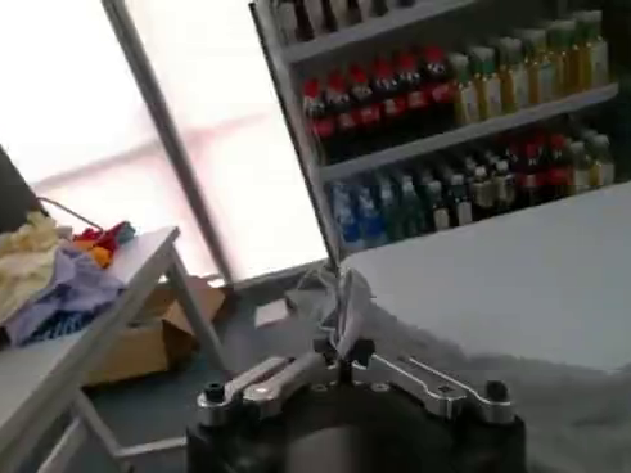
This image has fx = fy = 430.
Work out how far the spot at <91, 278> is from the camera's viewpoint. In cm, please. 76 centimetres
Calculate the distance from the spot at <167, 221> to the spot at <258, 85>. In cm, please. 81 centimetres
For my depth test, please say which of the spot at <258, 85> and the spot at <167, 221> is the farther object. the spot at <167, 221>
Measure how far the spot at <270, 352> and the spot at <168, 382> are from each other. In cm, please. 45 centimetres
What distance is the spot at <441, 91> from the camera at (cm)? 123 centimetres
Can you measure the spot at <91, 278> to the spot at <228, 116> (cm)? 130 centimetres
